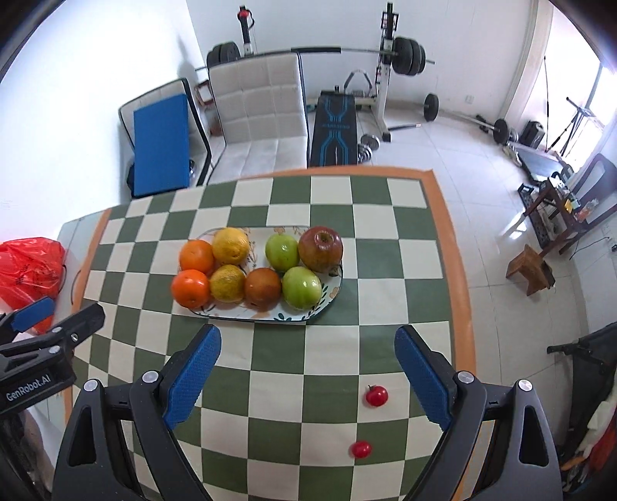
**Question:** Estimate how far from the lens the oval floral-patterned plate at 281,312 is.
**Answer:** roughly 34.2 centimetres

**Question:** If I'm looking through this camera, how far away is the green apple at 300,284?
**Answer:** roughly 31.7 centimetres

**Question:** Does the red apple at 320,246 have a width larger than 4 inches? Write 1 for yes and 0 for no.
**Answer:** 0

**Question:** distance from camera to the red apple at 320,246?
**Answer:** roughly 31.4 centimetres

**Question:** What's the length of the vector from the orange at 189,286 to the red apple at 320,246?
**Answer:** roughly 19.4 centimetres

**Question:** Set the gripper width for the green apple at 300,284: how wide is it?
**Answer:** roughly 5.3 centimetres

